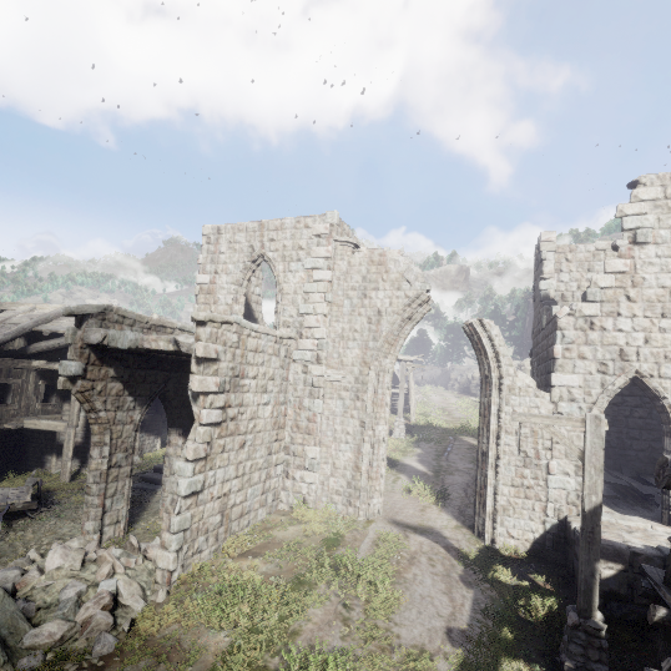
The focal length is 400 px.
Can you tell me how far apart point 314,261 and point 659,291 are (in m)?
10.3

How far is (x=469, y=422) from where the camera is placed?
30.0 m

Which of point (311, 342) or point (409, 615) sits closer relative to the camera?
point (409, 615)

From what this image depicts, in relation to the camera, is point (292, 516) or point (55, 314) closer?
point (292, 516)

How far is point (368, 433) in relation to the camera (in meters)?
13.3

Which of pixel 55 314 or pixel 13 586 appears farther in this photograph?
pixel 55 314

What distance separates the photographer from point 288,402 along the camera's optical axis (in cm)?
1424

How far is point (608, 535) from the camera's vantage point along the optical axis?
31.8ft

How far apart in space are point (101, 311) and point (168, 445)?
5.20 metres

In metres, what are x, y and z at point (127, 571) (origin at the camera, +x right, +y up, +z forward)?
(-4.99, -5.67, 9.10)

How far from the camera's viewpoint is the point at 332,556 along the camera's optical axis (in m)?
10.5

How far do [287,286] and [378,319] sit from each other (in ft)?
12.0

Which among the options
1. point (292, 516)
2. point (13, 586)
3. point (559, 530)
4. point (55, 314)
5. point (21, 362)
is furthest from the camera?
point (55, 314)

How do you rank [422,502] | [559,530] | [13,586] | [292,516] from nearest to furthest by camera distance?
[13,586]
[559,530]
[292,516]
[422,502]

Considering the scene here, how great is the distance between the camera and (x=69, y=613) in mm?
7360

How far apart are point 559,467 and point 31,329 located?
22.0 meters

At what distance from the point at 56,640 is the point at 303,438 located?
8.25m

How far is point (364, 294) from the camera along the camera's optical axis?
46.9ft

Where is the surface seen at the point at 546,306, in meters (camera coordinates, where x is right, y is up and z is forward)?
(7.47, 1.01, 14.53)

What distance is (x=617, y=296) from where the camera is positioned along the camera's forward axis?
1171 centimetres

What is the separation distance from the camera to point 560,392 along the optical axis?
11811 millimetres

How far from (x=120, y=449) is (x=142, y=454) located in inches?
519

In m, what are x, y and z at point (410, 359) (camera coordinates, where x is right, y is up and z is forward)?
(5.73, -1.92, 30.78)
